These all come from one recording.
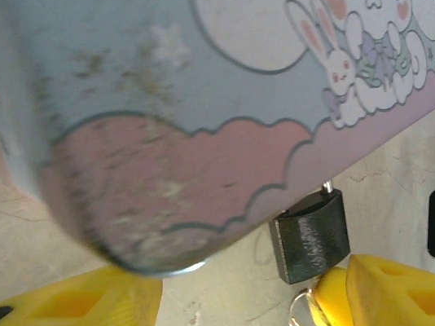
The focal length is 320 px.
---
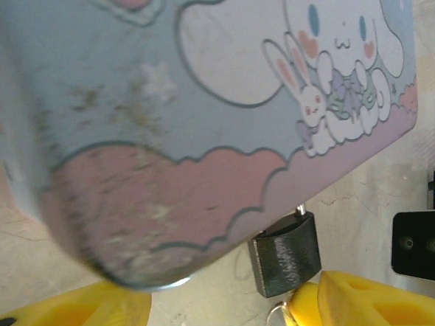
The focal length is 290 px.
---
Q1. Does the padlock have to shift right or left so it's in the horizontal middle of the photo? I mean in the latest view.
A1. Left.

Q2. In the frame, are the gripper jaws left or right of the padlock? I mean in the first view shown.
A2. Left.

